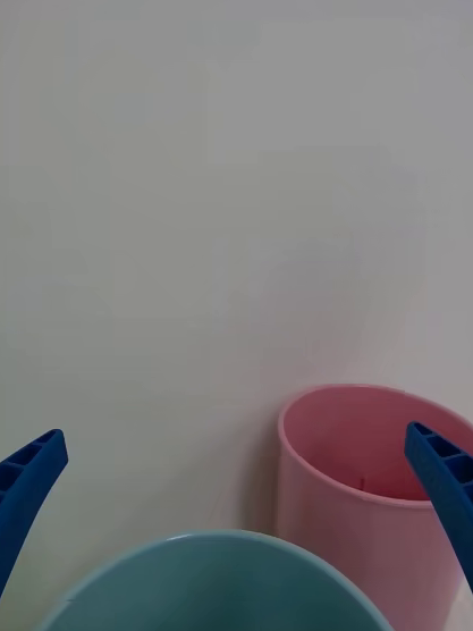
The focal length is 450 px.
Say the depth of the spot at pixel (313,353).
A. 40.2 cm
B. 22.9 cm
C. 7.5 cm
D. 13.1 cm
A
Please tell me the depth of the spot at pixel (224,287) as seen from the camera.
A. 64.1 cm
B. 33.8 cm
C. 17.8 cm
B
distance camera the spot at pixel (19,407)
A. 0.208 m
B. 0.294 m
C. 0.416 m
B
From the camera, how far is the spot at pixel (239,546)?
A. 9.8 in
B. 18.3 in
A
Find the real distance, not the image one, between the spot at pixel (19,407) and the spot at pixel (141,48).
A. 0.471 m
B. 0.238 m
B
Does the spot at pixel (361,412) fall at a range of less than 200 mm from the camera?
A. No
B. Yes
A
